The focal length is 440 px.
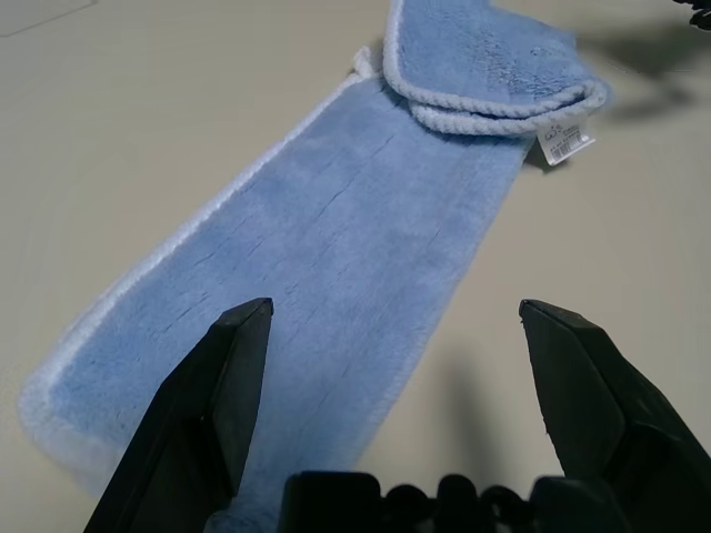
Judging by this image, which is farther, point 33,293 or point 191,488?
point 33,293

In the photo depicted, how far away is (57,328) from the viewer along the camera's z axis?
0.167 meters

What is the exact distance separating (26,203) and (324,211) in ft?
0.461

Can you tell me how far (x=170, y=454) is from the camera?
0.068 metres

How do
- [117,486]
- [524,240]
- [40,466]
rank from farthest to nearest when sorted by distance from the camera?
[524,240] > [40,466] > [117,486]

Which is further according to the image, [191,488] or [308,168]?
[308,168]

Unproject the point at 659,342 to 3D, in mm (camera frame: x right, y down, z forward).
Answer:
(118, 28, 169)

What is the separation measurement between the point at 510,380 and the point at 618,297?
6.3 centimetres

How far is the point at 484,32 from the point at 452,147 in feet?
0.207

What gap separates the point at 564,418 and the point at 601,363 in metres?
0.018

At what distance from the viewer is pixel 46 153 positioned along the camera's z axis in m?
0.222

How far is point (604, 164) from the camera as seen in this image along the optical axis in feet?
0.749

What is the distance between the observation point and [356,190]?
0.632 ft

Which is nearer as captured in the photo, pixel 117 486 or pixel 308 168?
pixel 117 486

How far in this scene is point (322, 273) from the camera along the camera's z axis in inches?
6.69

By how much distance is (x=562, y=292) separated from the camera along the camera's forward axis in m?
0.181

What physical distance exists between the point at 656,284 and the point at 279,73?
0.229 metres

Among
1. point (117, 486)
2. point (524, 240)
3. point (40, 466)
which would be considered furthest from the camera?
point (524, 240)

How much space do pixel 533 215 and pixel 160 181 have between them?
0.178m

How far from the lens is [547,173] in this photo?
0.222 meters

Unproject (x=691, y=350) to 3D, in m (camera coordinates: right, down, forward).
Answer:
(0.129, 0.030, 0.168)

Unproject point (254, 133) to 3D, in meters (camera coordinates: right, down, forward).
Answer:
(-0.052, -0.072, 0.229)

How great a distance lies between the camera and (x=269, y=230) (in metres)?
0.179
